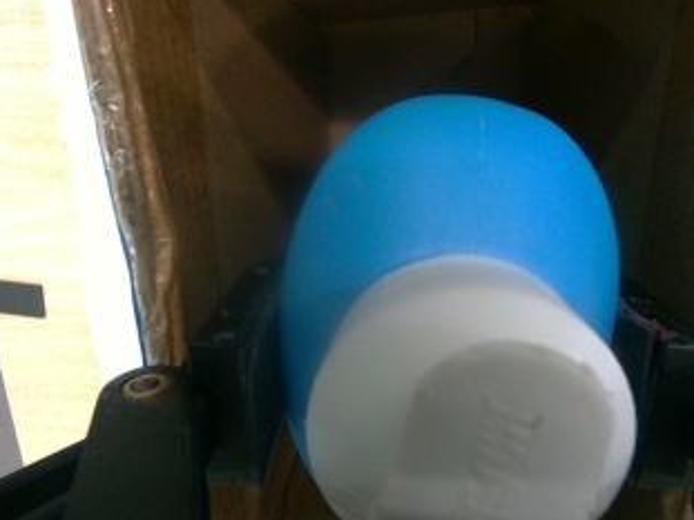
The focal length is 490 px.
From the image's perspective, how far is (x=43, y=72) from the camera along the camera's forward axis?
25.6 cm

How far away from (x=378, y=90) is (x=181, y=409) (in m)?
0.239

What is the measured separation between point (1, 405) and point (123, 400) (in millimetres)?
1530

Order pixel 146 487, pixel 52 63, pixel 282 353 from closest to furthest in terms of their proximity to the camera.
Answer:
pixel 146 487
pixel 282 353
pixel 52 63

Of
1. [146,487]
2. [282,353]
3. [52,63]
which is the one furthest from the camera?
[52,63]

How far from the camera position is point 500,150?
75mm

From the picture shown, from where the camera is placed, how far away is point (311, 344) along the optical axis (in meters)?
0.079

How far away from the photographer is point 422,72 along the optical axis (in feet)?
0.873

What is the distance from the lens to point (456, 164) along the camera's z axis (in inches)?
2.93

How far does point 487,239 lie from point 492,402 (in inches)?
0.98

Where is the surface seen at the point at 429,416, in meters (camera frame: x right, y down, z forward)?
(0.010, 0.019, 0.057)

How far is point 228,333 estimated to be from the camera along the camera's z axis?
0.248 feet

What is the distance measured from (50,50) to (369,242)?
254mm

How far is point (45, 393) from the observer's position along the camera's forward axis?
0.334 metres

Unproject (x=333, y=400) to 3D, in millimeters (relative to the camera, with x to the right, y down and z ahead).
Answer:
(-2, 18, 61)

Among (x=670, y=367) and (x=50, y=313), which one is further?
(x=50, y=313)

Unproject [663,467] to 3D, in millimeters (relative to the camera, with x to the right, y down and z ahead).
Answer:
(51, 34, 74)

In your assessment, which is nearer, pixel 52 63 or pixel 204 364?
pixel 204 364

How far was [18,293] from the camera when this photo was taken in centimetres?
30.8

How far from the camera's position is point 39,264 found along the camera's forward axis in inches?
11.74

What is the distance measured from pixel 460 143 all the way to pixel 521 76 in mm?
214

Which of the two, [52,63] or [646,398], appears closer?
[646,398]
